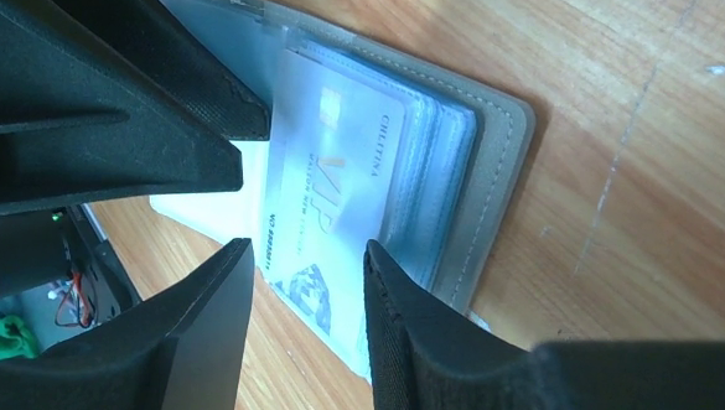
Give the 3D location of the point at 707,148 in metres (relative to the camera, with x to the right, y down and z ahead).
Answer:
(0.063, -0.011, 0.102)

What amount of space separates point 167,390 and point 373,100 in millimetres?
93

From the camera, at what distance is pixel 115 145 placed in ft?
0.48

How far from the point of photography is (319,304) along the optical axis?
0.18 metres

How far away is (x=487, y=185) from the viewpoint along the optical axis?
13.0cm

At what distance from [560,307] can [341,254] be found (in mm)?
64

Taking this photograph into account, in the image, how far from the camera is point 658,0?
0.10 meters

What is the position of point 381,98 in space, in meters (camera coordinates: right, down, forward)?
(0.005, -0.028, 0.139)

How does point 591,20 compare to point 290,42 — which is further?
point 290,42

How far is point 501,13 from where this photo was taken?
12.2cm

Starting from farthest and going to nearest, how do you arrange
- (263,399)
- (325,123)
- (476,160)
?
(263,399) > (325,123) > (476,160)

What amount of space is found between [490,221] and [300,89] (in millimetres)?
69

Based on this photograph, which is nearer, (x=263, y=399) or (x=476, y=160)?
(x=476, y=160)

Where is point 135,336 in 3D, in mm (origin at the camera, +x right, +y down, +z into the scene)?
(-34, 20, 79)

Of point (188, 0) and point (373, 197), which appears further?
point (188, 0)

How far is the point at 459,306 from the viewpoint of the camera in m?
0.15

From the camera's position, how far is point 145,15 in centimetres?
16.7

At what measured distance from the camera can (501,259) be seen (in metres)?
0.14

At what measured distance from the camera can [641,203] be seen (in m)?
0.11

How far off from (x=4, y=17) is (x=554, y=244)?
14.8 cm

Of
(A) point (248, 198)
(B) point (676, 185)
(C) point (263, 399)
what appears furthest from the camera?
(C) point (263, 399)

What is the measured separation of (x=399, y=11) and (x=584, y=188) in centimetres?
6.5

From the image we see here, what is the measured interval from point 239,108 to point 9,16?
0.07 m
